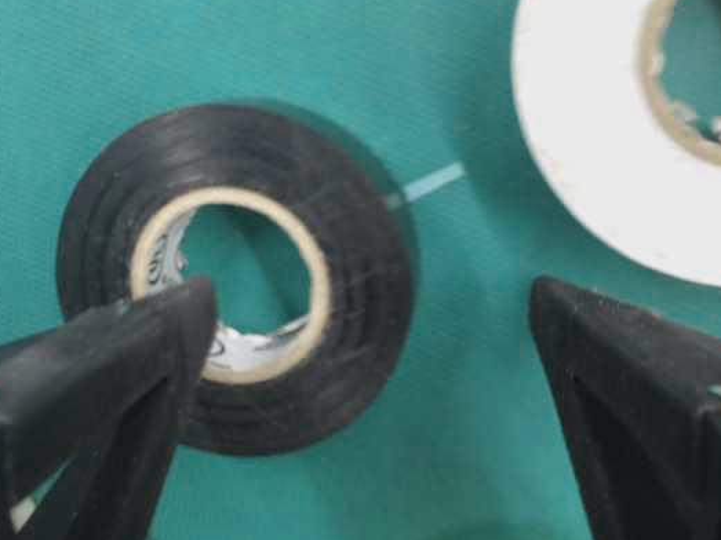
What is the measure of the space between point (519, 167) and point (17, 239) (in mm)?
105

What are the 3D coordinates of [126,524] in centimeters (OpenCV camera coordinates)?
(-3.3, 3.6, 12.3)

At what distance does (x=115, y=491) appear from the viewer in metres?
0.12

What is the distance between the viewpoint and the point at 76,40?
0.17 metres

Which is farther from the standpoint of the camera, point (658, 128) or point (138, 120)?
point (138, 120)

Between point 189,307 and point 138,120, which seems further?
point 138,120

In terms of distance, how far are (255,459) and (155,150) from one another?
0.07 meters

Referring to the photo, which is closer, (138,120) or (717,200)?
(717,200)

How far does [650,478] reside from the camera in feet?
0.39

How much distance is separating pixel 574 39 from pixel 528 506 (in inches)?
3.68

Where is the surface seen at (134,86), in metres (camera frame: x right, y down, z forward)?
(-0.045, -0.037, 0.174)

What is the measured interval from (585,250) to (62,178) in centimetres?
10.6

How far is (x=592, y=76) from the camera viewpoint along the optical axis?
5.66 inches

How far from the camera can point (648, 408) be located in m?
0.10

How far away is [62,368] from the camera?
9.5 centimetres

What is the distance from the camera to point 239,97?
17.0 cm

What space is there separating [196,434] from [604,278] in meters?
0.08

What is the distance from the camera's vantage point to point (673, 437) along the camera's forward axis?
9.2 centimetres

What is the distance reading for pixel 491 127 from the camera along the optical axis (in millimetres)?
165

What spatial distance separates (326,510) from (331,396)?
1.43 inches

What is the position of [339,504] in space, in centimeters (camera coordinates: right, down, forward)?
(-0.4, 5.0, 18.5)
